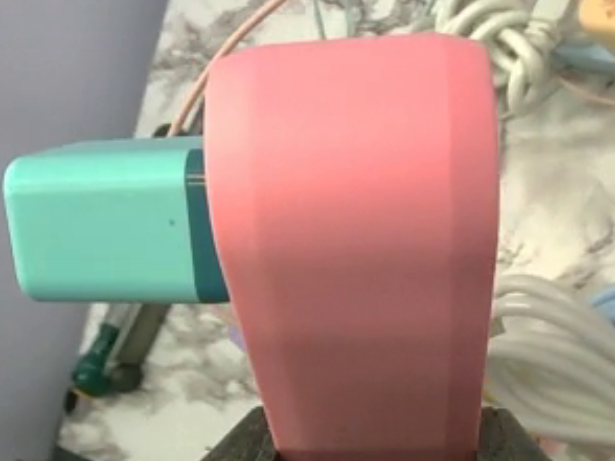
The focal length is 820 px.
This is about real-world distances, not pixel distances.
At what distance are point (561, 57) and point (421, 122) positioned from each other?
361 millimetres

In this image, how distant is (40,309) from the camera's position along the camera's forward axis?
0.791 meters

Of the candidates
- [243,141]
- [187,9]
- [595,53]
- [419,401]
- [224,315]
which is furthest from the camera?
[187,9]

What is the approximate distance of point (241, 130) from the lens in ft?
0.278

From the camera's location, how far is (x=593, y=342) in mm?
273

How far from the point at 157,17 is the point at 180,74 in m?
0.143

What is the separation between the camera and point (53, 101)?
799mm

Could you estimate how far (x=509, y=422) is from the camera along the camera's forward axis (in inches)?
4.95

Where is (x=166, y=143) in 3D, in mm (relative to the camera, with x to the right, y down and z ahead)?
(-24, -14, 148)

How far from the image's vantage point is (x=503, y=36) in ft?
1.282

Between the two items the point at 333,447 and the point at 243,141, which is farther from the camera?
the point at 333,447

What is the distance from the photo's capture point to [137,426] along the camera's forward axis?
65.0 cm

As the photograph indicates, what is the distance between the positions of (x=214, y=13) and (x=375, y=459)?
653 mm

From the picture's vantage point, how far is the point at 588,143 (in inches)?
16.10

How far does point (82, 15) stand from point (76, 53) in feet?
0.116

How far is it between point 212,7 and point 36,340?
340 mm

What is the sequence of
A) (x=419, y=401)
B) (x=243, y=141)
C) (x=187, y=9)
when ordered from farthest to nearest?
(x=187, y=9) → (x=419, y=401) → (x=243, y=141)

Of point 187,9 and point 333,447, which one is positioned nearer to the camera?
point 333,447

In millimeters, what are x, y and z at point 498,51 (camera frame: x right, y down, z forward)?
(94, -87, 403)

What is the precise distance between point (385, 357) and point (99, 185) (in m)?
0.064

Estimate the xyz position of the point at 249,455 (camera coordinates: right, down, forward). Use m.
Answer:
(-0.008, 0.032, 0.116)

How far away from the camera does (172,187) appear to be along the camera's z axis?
14.1 centimetres

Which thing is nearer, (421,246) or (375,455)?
(421,246)
